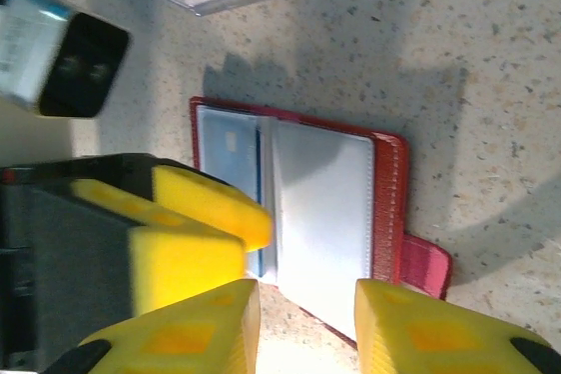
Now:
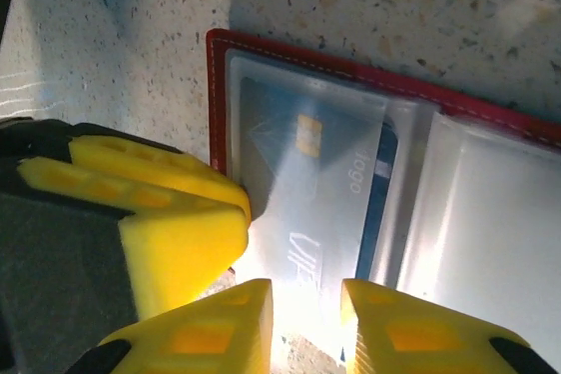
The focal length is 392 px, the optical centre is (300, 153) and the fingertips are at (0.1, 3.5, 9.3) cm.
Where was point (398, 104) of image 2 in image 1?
[261, 118]
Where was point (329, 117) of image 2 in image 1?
[237, 130]
